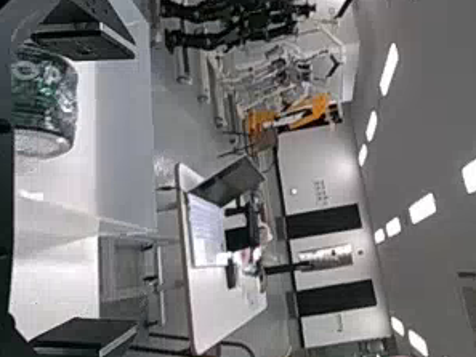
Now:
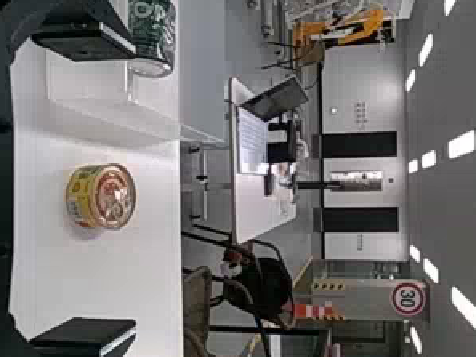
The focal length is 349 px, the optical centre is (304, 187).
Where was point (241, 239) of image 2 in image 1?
[202, 345]
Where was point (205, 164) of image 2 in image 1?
[161, 261]
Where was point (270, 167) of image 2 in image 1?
[231, 255]
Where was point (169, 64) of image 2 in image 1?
[65, 138]
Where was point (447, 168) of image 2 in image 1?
[413, 233]
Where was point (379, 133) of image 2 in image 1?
[341, 208]
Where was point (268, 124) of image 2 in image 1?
[224, 209]
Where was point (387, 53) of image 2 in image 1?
[337, 132]
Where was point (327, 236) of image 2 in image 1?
[304, 321]
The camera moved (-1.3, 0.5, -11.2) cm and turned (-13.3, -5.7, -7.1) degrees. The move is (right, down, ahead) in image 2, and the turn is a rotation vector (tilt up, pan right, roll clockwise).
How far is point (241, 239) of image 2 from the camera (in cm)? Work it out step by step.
Match in image 1: (202, 345)
Lens distortion: small
Corrected for the turn = (202, 345) rotated by (13.3, 5.7, 7.1) degrees = (232, 243)
Parallax in x = 232 - 241 = -9 px, too small to triangulate
Estimated depth: about 125.4 cm
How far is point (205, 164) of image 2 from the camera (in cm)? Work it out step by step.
Match in image 1: (161, 261)
Lens distortion: small
Corrected for the turn = (161, 261) rotated by (13.3, 5.7, 7.1) degrees = (199, 163)
Parallax in x = 199 - 205 = -6 px, too small to triangulate
Estimated depth: about 251.5 cm
